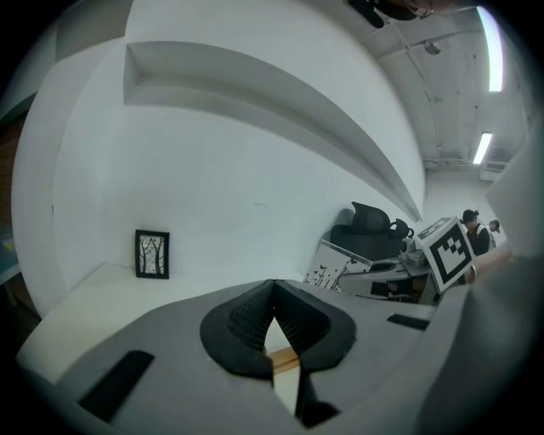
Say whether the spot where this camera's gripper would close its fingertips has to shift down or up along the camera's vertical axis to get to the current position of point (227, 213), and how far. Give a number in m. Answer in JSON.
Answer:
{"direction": "up", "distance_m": 0.064}

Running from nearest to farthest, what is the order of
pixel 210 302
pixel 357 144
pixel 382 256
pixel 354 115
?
1. pixel 210 302
2. pixel 354 115
3. pixel 357 144
4. pixel 382 256

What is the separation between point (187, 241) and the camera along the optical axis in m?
0.38

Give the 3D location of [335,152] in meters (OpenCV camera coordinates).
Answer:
(0.334, -0.348, 0.611)

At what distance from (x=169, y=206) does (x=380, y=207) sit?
1405mm

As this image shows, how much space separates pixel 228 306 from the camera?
6.3 centimetres

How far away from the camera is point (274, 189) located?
1.604 feet

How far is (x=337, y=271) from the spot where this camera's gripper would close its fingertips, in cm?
12.8

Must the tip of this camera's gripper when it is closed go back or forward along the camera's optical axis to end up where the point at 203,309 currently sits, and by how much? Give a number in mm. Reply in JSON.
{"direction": "back", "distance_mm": 55}

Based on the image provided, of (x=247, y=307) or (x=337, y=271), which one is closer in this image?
(x=247, y=307)

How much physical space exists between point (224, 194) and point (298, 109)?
18.79 inches

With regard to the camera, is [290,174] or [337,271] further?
[290,174]

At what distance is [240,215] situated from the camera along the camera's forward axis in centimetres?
44.4

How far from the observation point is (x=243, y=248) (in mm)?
462

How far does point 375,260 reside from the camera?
2.209ft

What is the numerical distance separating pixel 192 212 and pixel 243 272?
0.29 metres

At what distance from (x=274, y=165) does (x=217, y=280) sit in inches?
19.20

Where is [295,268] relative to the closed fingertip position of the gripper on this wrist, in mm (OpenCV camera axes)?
(98, 197, 475)

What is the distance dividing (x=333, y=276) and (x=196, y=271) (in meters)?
0.43

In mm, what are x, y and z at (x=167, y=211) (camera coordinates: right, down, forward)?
(-333, -18, 336)

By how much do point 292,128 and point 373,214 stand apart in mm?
652

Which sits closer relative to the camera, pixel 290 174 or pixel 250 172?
pixel 250 172

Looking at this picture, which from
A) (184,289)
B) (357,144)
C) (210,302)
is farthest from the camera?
(357,144)

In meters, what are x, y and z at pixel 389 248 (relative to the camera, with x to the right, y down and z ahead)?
(0.959, 0.262, 0.829)

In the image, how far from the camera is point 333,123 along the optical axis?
494 mm

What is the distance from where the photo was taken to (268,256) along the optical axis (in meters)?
0.51

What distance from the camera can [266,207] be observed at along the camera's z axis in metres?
0.48
